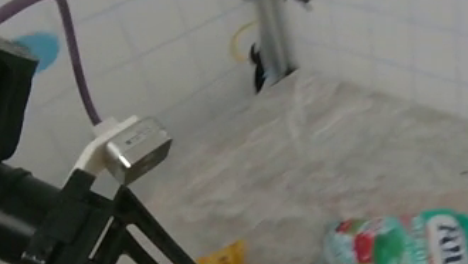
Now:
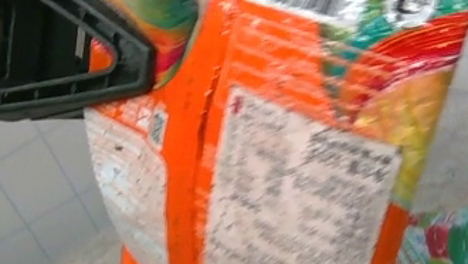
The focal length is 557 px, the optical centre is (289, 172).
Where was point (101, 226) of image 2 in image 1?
hidden
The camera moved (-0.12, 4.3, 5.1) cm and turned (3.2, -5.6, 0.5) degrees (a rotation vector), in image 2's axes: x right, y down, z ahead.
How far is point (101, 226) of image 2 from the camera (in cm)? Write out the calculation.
In image 1: hidden, so can't triangulate
Depth ≈ 76.0 cm
